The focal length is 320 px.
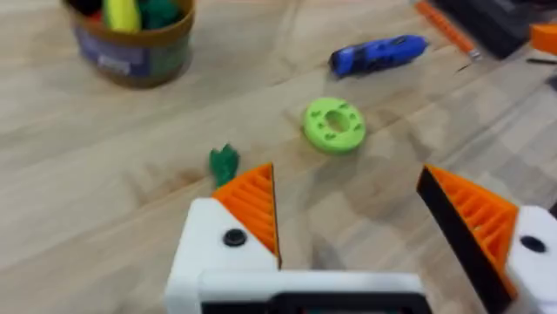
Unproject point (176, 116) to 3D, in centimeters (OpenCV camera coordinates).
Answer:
(-12.7, -5.5, 40.1)

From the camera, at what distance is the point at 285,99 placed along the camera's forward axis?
0.46 meters

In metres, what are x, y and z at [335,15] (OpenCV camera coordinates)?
(0.114, -0.277, 0.608)

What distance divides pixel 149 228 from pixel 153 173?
63 millimetres

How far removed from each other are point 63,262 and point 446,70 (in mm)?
674

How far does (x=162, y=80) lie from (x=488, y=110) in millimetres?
569

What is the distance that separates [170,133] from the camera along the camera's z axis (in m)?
0.39

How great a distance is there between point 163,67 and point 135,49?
1.79 inches

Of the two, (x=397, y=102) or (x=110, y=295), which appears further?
(x=397, y=102)

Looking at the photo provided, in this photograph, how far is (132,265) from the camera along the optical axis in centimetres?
30.9

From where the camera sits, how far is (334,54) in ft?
1.64

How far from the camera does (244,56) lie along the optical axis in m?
0.49

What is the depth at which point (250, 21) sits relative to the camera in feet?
1.74

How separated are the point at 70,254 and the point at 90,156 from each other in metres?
0.10

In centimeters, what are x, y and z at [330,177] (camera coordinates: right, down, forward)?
(7.2, 2.3, 42.0)

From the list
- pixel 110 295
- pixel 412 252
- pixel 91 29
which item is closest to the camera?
pixel 110 295

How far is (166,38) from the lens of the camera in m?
0.34

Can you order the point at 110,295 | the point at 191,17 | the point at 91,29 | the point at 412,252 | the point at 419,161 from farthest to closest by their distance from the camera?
1. the point at 419,161
2. the point at 412,252
3. the point at 191,17
4. the point at 91,29
5. the point at 110,295

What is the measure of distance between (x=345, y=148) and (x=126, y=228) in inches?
11.06

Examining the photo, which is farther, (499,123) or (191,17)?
(499,123)

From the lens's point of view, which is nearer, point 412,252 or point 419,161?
point 412,252

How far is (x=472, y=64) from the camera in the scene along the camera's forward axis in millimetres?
650

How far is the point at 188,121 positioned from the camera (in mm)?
402
